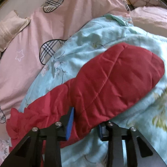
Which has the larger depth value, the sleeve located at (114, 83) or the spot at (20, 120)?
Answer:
The more distant is the spot at (20, 120).
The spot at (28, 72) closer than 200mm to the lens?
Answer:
no
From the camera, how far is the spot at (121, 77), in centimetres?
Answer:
Approximately 9.2cm.
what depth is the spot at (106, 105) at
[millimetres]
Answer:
Roughly 87mm.
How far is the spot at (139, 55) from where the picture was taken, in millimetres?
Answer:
Roughly 88mm from the viewpoint.
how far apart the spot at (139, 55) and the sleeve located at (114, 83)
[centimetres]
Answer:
It comes to 5.9cm.
